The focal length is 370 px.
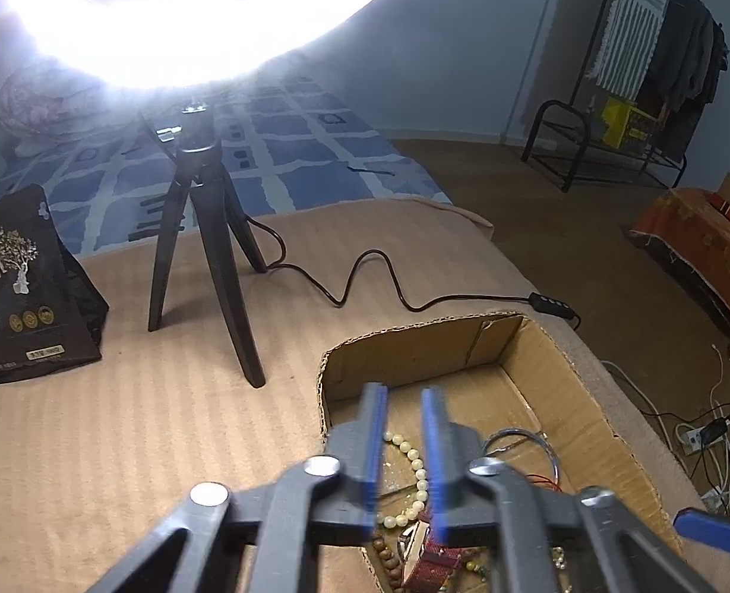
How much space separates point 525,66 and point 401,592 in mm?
2140

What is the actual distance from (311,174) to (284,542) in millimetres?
568

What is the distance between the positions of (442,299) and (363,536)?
31.8 centimetres

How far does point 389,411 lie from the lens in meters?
0.262

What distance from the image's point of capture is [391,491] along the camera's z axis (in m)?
0.217

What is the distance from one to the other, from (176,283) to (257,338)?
0.386ft

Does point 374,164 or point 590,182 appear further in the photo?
point 590,182

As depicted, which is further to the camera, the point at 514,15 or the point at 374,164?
the point at 514,15

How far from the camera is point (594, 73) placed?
3.995 ft

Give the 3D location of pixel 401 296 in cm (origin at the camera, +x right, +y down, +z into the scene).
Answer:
(3.6, 0.0, 36.0)

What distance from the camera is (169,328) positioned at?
11.89 inches

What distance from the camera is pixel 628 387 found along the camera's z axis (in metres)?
0.705

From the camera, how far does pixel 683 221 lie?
101.5cm

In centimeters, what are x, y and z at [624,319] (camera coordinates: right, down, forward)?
(77.9, 6.7, 90.4)

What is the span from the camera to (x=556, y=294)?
0.957m

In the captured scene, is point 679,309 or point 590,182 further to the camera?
point 590,182

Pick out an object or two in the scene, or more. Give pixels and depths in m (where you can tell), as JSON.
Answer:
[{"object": "black printed bag", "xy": [3, 290]}, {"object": "watch", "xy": [431, 558], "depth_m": 0.145}, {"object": "black tripod", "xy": [205, 237], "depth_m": 0.231}, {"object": "box", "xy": [580, 403], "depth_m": 0.223}]

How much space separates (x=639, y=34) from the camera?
106.4 centimetres
